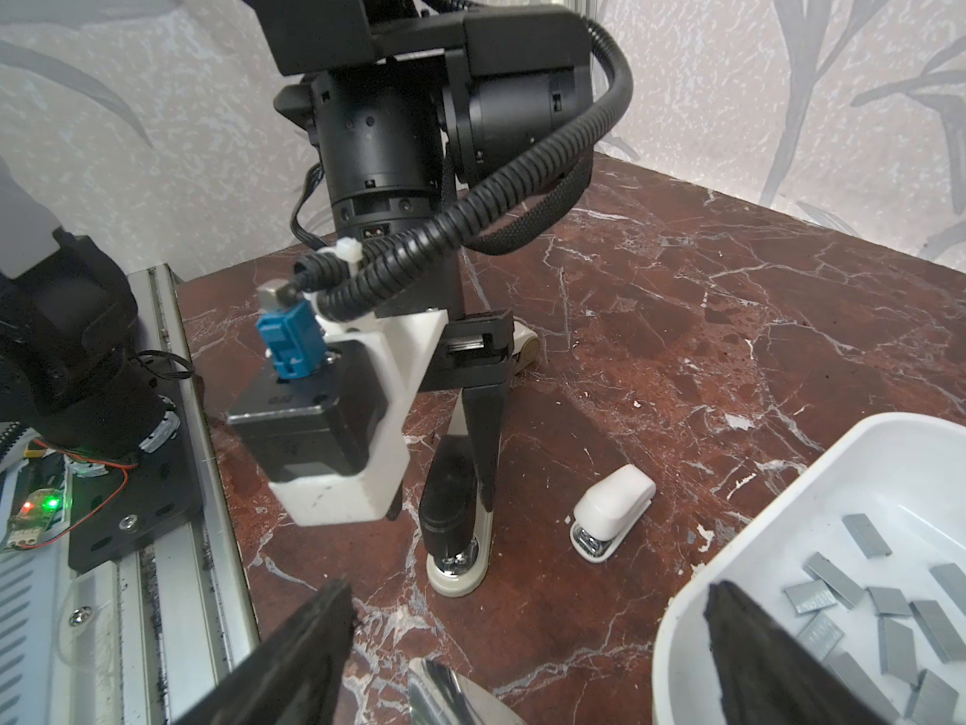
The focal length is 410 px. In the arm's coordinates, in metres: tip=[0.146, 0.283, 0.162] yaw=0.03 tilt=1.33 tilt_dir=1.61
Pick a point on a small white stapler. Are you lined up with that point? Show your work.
Small white stapler: pixel (614, 502)
Where the gripper would land if it went straight down: below the picture
Gap right in the picture ≈ 0.049 m
Gap up in the picture ≈ 0.093 m
Picture right, in the arm's axes = (cos(yaw), sin(yaw)) = (cos(0.03), sin(0.03)) = (1.000, 0.030)
Picture up, in the arm's axes = (-sin(yaw), cos(yaw)) = (-0.030, 1.000)
Move = gap right * picture right + gap up * picture up = 0.049 * (1.000, 0.030) + 0.093 * (-0.030, 1.000) = (0.046, 0.094) m
Target = tip + move = (0.146, 0.283) + (0.046, 0.094) = (0.192, 0.377) m
Distance to move = sqrt(0.046^2 + 0.094^2) = 0.105 m
Lined up (within 0.02 m)? 0.105 >= 0.02, so no
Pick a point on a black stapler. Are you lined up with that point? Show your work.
Black stapler: pixel (454, 502)
Where the gripper would land if it went straight down: below the picture
Gap right in the picture ≈ -0.041 m
Gap up in the picture ≈ 0.082 m
Picture right, in the arm's axes = (cos(yaw), sin(yaw)) = (cos(0.03), sin(0.03)) = (1.000, 0.030)
Picture up, in the arm's axes = (-sin(yaw), cos(yaw)) = (-0.030, 1.000)
Move = gap right * picture right + gap up * picture up = -0.041 * (1.000, 0.030) + 0.082 * (-0.030, 1.000) = (-0.043, 0.081) m
Target = tip + move = (0.146, 0.283) + (-0.043, 0.081) = (0.103, 0.364) m
Distance to move = sqrt((-0.043)^2 + 0.081^2) = 0.092 m
Lined up (within 0.02 m)? 0.092 >= 0.02, so no
